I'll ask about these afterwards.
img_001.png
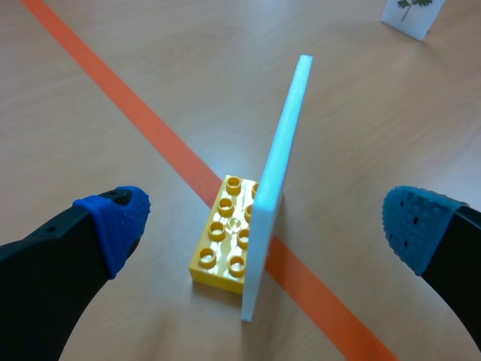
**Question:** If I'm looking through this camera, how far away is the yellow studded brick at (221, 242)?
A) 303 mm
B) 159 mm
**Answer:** B) 159 mm

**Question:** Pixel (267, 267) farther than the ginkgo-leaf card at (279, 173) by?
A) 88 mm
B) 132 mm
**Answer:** A) 88 mm

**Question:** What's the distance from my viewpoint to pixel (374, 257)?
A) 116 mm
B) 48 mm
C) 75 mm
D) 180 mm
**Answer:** D) 180 mm

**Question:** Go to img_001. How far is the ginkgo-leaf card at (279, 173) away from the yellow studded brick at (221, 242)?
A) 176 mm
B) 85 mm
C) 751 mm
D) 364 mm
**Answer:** B) 85 mm

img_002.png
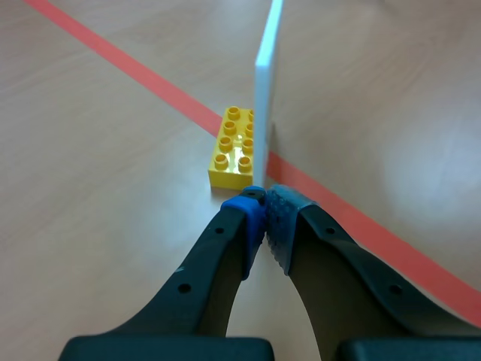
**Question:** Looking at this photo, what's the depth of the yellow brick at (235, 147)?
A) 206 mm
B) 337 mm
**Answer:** A) 206 mm

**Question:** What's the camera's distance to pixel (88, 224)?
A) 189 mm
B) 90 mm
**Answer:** A) 189 mm

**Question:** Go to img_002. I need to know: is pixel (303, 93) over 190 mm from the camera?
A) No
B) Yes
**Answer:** B) Yes

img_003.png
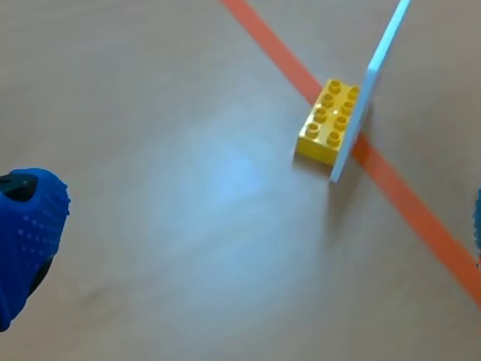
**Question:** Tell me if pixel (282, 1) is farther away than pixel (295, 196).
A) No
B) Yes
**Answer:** B) Yes

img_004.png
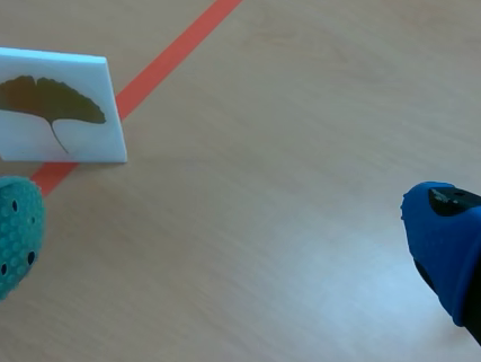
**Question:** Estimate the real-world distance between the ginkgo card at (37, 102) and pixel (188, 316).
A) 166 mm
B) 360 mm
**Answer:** A) 166 mm

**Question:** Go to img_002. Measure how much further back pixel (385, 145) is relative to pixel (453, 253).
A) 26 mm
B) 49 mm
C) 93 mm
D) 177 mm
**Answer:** B) 49 mm

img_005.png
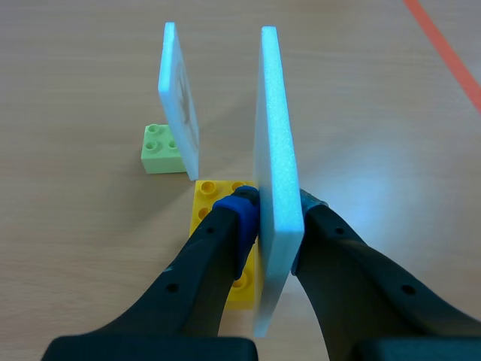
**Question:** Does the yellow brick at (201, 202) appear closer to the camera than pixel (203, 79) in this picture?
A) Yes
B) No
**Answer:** A) Yes

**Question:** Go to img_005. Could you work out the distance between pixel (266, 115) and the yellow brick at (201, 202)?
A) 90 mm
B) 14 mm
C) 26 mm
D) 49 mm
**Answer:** A) 90 mm

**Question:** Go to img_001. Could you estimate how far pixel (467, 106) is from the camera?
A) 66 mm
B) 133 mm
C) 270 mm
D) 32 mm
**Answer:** C) 270 mm

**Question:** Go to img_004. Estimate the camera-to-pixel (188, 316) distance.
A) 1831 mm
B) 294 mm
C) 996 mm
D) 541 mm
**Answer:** B) 294 mm

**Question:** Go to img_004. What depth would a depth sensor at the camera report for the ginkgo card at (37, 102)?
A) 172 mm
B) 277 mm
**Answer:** B) 277 mm

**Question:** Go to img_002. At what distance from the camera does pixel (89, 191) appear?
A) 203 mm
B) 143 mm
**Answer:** A) 203 mm

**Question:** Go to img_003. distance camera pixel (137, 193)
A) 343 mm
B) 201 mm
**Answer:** A) 343 mm

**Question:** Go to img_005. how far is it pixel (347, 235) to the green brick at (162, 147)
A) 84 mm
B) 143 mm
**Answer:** B) 143 mm

